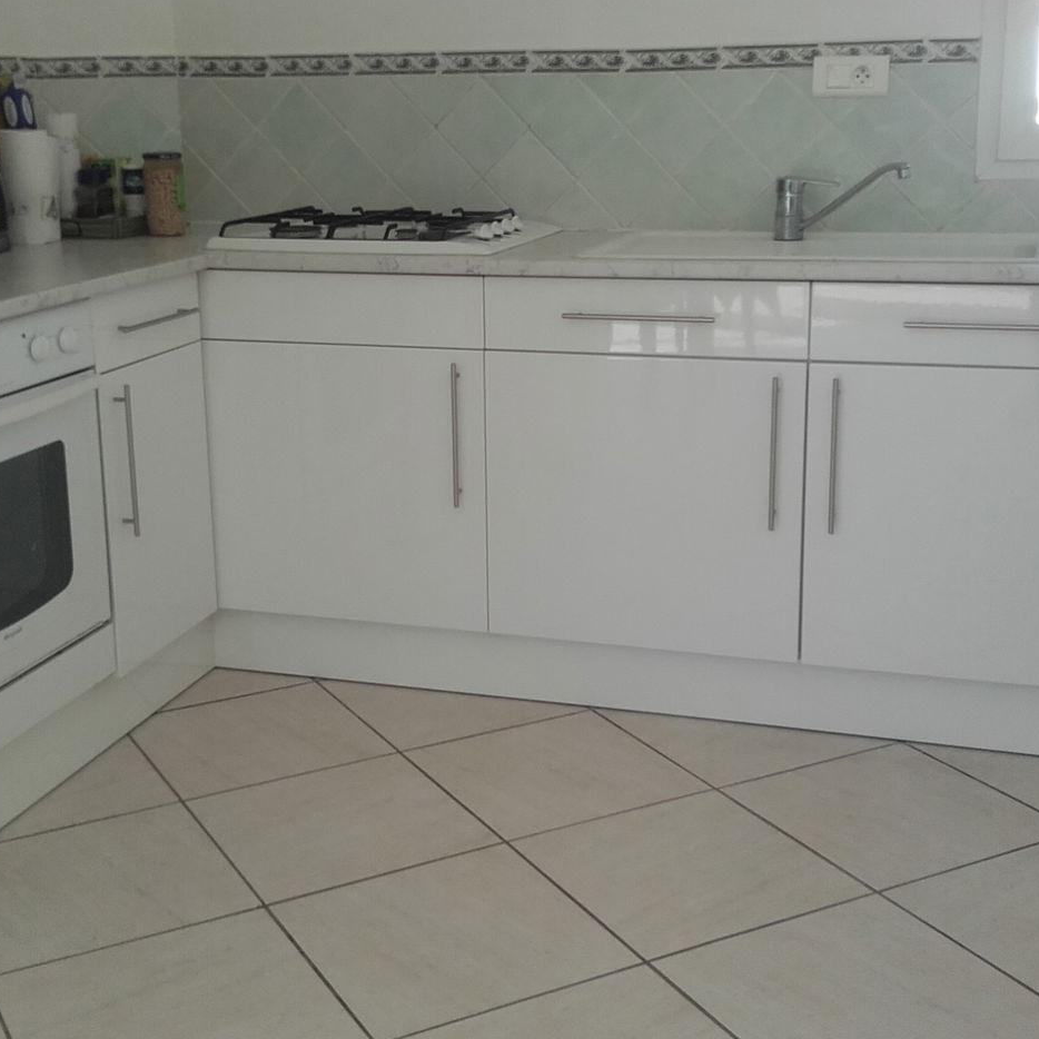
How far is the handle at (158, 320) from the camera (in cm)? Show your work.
Edges: (117, 331), (198, 308)
Physical span ≈ 15.4 cm
Apparent span = sqrt((198 - 117)^2 + (331 - 308)^2) = 84 px
Focal length ≈ 1490 px
Distance from the camera = focal length * physical span / apparent span = 1490 * 15.4 / 84 = 273.2 cm
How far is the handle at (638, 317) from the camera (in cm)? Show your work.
Edges: (560, 315), (716, 319)
Physical span ≈ 28.0 cm
Apparent span = sqrt((716 - 560)^2 + (319 - 315)^2) = 156 px
Distance from the camera = focal length * physical span / apparent span = 1490 * 28.0 / 156 = 267.4 cm
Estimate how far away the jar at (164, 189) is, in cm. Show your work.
Edges: (162, 151), (167, 237)
Physical span ≈ 18.6 cm
Apparent span = sqrt((167 - 162)^2 + (237 - 151)^2) = 86 px
Distance from the camera = focal length * physical span / apparent span = 1490 * 18.6 / 86 = 322.3 cm
